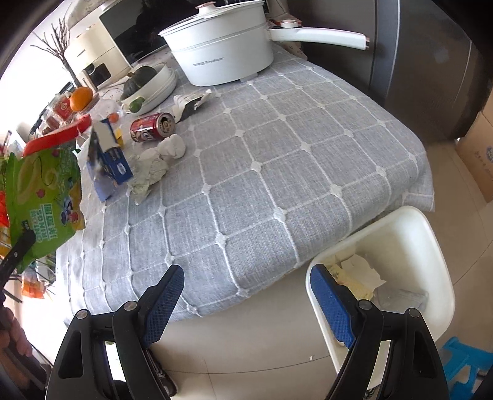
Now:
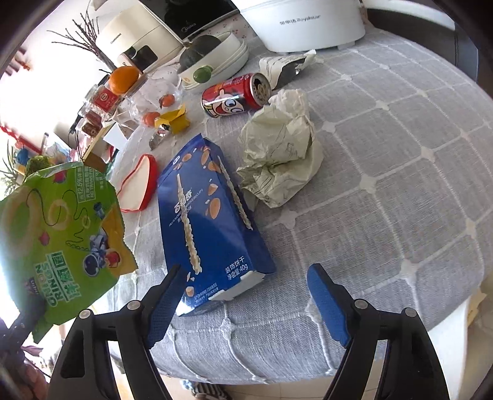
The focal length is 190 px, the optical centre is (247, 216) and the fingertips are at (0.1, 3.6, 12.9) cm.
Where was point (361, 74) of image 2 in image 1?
[241, 106]
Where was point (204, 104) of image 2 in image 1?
[131, 133]
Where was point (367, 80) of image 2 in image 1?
[242, 111]
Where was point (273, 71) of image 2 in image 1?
[180, 107]
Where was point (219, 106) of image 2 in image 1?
[139, 136]
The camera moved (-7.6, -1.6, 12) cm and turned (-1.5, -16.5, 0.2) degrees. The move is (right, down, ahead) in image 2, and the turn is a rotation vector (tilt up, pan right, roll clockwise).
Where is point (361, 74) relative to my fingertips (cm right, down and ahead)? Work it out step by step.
In image 1: (241, 106)
Lens distortion: too large to triangulate
Depth by eye ≈ 15.9 cm
Right of the camera ≈ 14.7 cm
Down from the camera ≈ -18.4 cm
Offset = (right, down, depth) − fingertips = (14.7, -18.4, 15.9) − (0.1, 3.6, 12.9) = (14.6, -22.0, 3.0) cm
Between the fingers? no
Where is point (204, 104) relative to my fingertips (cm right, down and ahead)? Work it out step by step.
In image 1: (131, 133)
Lens distortion: too large to triangulate
Depth by eye ≈ 22.4 cm
Right of the camera ≈ -6.0 cm
Down from the camera ≈ -15.5 cm
Offset = (right, down, depth) − fingertips = (-6.0, -15.5, 22.4) − (0.1, 3.6, 12.9) = (-6.1, -19.1, 9.5) cm
Between the fingers? no
